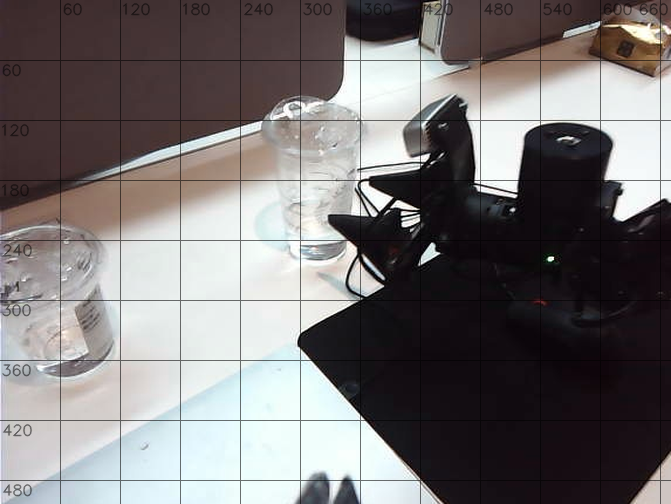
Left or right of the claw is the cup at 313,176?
left
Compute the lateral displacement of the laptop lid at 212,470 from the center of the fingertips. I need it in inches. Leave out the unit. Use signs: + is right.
-4.5
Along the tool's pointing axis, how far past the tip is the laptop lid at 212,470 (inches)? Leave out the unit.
7.9
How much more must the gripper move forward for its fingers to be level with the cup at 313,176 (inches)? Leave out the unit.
15.7
